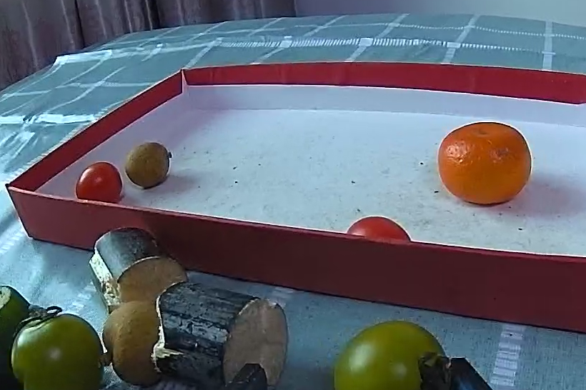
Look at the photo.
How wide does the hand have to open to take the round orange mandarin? Roughly 45 mm
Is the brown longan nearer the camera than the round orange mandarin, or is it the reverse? The round orange mandarin
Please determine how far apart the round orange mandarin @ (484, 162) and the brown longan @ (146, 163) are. Roughly 186 mm
